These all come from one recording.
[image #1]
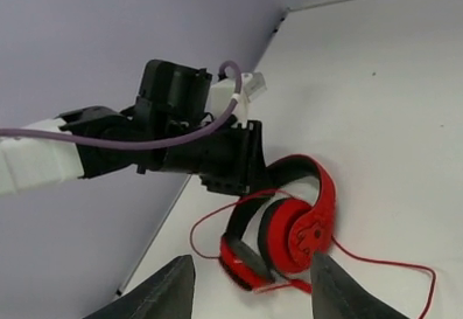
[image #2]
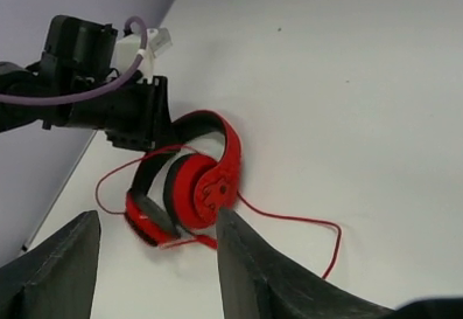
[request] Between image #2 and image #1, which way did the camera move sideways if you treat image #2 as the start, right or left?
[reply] left
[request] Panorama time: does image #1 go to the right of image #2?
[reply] no
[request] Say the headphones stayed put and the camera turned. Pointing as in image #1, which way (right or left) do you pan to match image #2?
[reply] right
